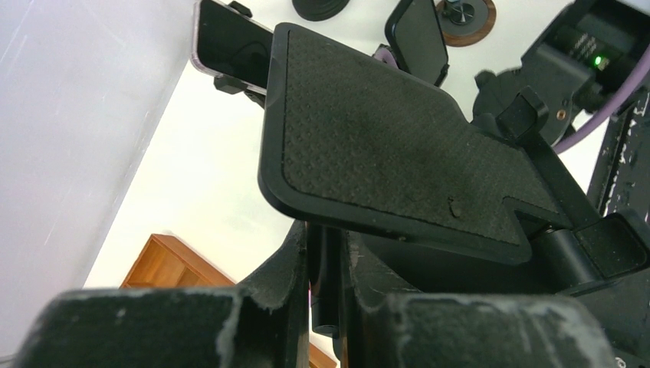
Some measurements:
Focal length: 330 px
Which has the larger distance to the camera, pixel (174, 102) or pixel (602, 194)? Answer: Pixel (174, 102).
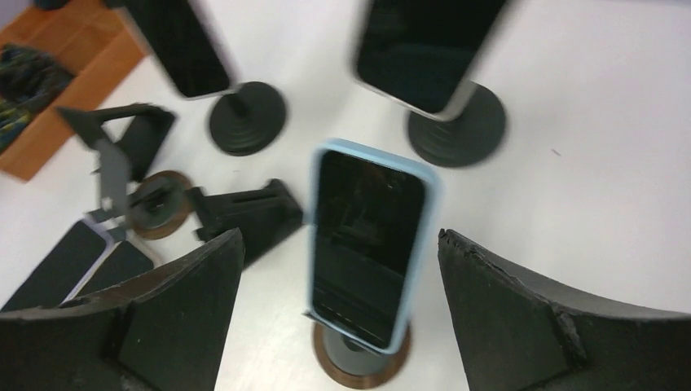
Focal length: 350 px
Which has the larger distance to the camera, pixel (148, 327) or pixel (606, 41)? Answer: Pixel (606, 41).
